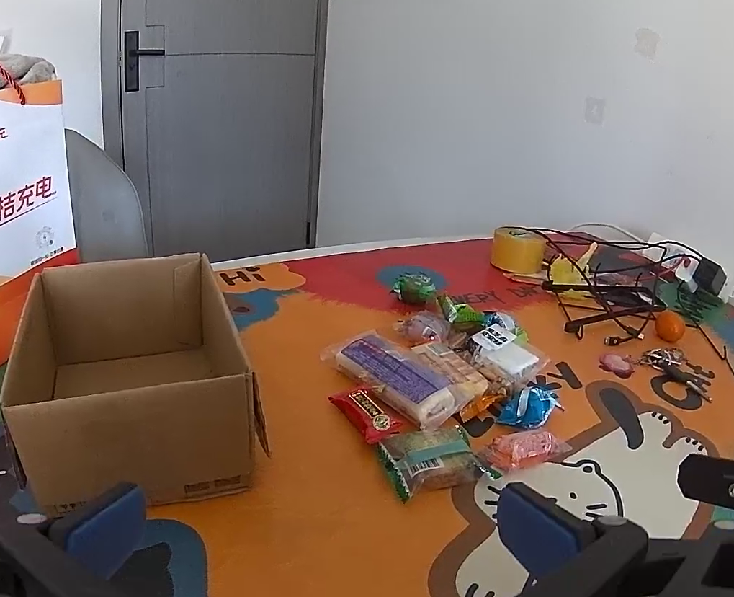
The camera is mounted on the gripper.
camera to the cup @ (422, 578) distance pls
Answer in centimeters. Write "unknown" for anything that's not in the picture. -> unknown
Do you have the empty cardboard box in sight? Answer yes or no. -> yes
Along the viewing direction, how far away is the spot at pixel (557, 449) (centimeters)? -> It's about 39.8 cm away.
